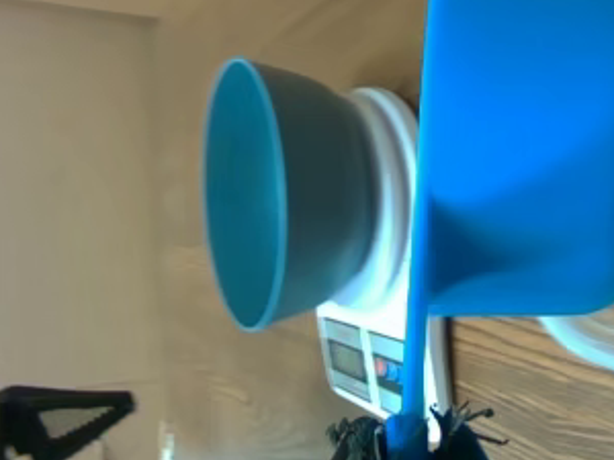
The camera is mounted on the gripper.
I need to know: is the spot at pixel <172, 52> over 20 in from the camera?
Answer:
Yes.
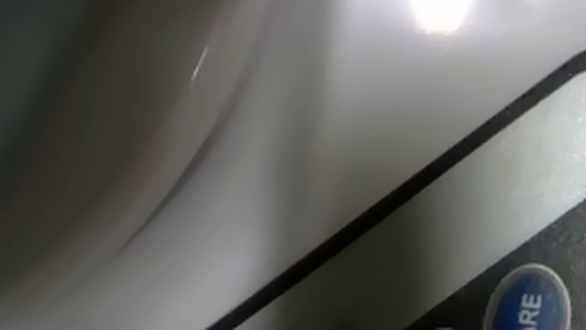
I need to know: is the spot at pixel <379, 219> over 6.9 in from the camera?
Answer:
No.
